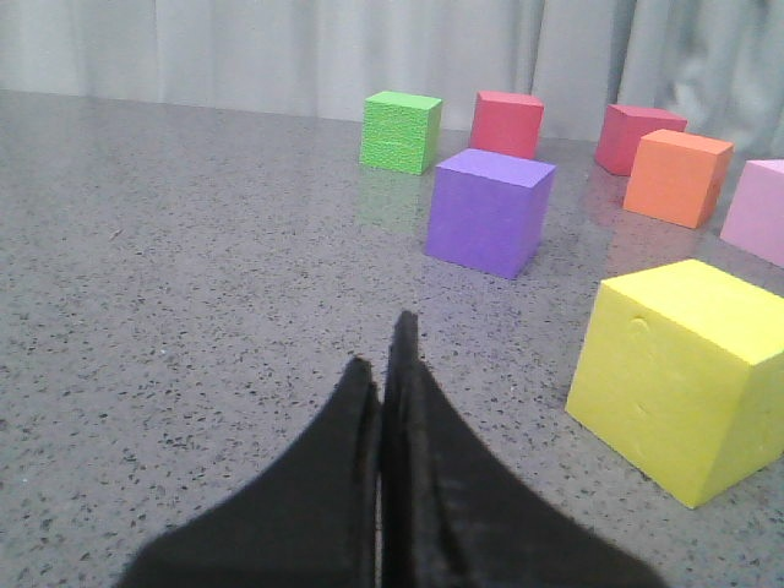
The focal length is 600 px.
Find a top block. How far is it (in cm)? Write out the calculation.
Location: (401, 123)
Endpoints: (395, 169), (405, 93)
Size in pixels = √((405 - 395)² + (169 - 93)²) = 77 px
True size ≈ 7.1 cm
Depth = focal length · true size / size in pixels = 600 · 7.1 / 77 = 55.3 cm
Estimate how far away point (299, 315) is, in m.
0.304
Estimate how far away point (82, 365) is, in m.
0.252
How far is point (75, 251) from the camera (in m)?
0.345
